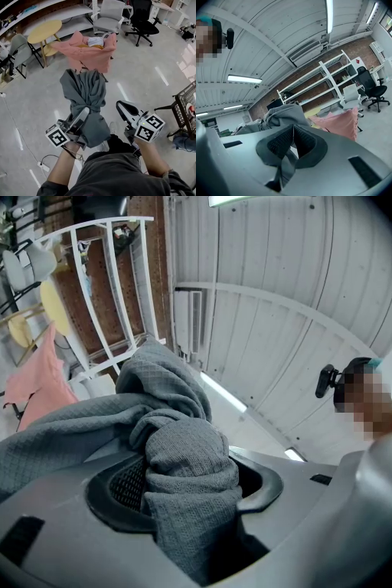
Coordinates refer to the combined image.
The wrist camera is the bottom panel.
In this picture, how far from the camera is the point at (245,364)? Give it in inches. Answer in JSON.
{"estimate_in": 82.3}
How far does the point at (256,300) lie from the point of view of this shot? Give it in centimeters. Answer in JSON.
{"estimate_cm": 133.0}
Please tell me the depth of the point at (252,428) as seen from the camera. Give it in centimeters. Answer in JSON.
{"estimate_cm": 275.0}
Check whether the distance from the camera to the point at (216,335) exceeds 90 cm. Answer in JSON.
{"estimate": true}
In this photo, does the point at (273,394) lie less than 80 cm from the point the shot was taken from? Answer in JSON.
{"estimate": false}
